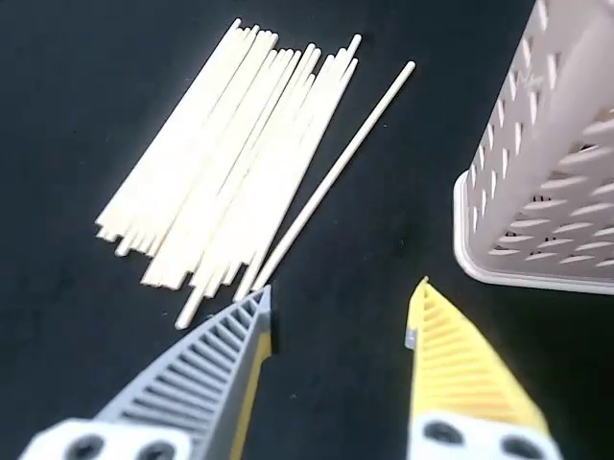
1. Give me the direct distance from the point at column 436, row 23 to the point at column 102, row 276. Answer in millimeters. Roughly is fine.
285
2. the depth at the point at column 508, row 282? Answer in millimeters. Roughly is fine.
226
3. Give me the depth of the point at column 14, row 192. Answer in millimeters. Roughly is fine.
288
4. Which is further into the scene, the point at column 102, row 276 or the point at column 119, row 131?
point at column 119, row 131
